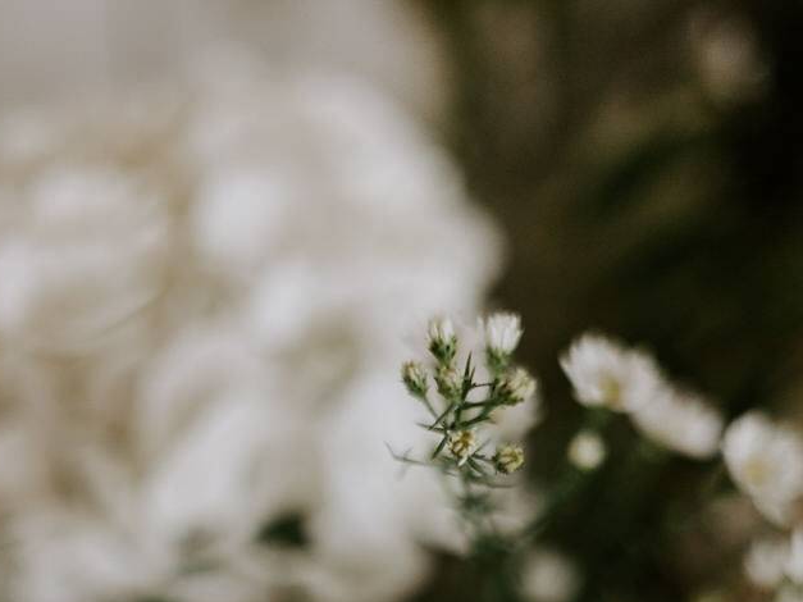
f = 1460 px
In the real world, how long is the daisy-like white flower @ 610,373? I need it in cm. Answer: 1.8cm
Is the daisy-like white flower @ 610,373 farther from the camera than the white flower @ 179,356, or is it the other way around? Answer: the white flower
Depth reading at the sprig of small white flowers @ 469,405? I need it in cm. Answer: 23.0cm
